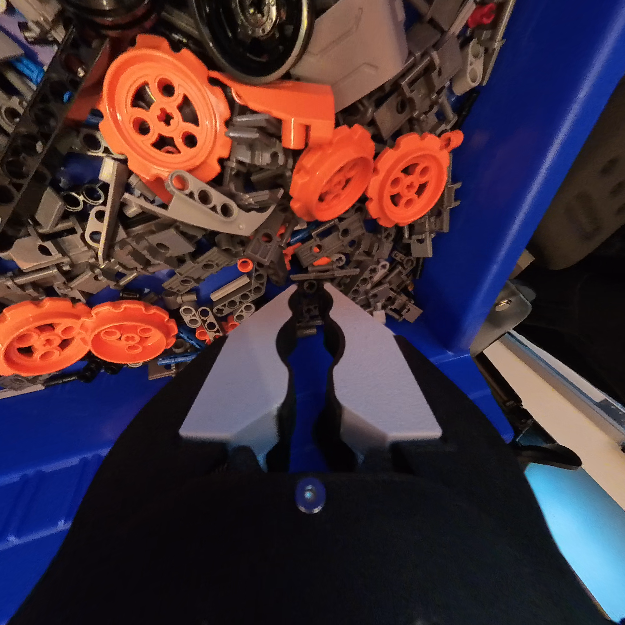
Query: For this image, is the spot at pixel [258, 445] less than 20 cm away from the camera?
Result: Yes.
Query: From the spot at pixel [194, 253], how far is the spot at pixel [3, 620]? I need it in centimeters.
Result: 14.6 cm.
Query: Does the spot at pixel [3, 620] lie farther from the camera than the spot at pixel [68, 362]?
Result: No.
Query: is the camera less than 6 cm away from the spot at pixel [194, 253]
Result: No.
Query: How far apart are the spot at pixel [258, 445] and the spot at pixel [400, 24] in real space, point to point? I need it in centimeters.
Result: 13.6 cm.
